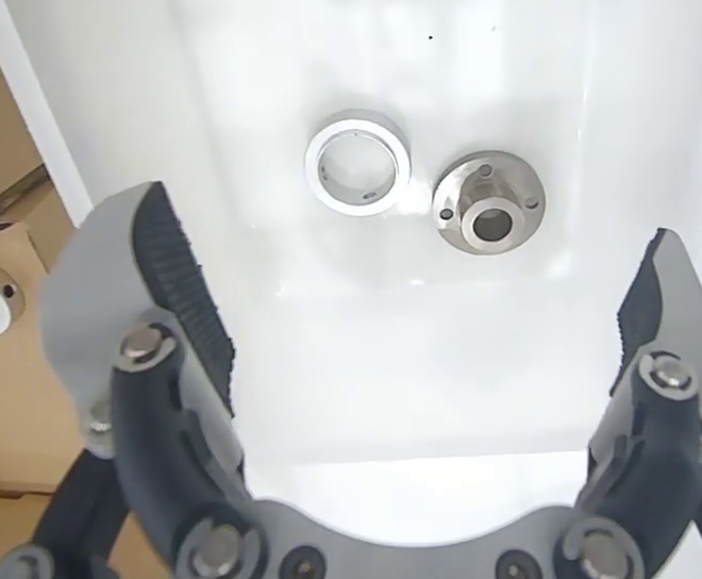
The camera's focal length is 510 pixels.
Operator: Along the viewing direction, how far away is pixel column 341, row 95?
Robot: The z-distance from the camera to pixel column 341, row 95 is 22.3 centimetres.
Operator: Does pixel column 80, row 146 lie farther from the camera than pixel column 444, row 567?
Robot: Yes
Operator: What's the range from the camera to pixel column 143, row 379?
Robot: The camera depth at pixel column 143, row 379 is 8.6 centimetres.
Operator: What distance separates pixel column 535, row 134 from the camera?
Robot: The camera sees pixel column 535, row 134 at a depth of 22.5 centimetres.
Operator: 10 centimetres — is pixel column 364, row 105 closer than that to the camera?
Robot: No
